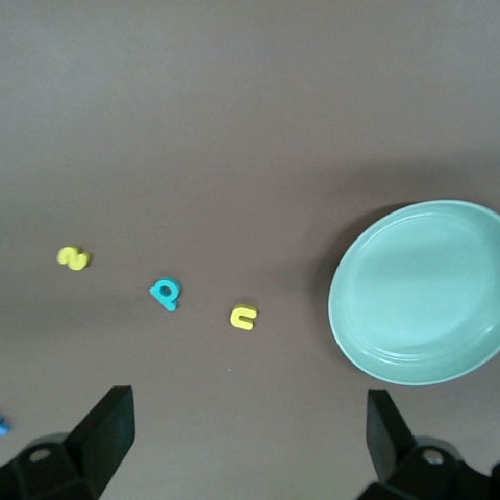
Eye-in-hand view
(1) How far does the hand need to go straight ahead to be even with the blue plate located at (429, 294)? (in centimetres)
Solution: 24.6 cm
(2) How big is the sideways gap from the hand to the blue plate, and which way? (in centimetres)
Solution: right 16.5 cm
